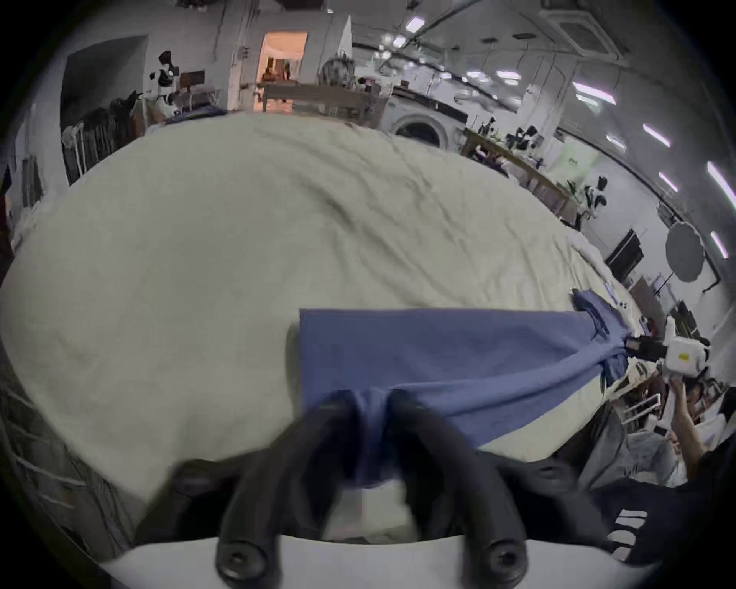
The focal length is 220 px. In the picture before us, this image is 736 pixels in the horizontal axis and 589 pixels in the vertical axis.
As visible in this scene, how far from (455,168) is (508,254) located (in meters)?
0.45

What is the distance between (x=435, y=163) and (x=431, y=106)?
1.06 metres

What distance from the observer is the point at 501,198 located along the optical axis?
0.56m

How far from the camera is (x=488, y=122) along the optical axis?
459.4 cm

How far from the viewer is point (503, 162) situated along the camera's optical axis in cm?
336.1

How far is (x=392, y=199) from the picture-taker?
1.006ft

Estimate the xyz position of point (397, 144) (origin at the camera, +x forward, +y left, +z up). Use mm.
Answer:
(607, -95, 498)

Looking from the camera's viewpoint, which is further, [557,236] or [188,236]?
[557,236]

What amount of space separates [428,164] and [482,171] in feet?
1.66

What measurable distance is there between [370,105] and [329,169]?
1412 mm

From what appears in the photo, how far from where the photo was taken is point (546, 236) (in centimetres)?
49.6

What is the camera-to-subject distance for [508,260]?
0.31m

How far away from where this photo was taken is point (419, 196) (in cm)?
34.5

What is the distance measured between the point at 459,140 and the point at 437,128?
0.20 meters

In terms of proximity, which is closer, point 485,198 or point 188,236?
point 188,236

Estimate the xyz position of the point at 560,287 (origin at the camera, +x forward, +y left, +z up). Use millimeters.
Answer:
(327, -383, 15)

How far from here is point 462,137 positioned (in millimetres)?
1290

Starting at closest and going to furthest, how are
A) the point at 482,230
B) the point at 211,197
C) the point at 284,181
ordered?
the point at 211,197, the point at 284,181, the point at 482,230

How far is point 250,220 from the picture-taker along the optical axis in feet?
0.67

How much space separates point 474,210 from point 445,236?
7.07 inches

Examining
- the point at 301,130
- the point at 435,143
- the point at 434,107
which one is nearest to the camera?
the point at 301,130

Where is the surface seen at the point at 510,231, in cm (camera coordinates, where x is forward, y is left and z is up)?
(39.9, -30.9, 14.0)
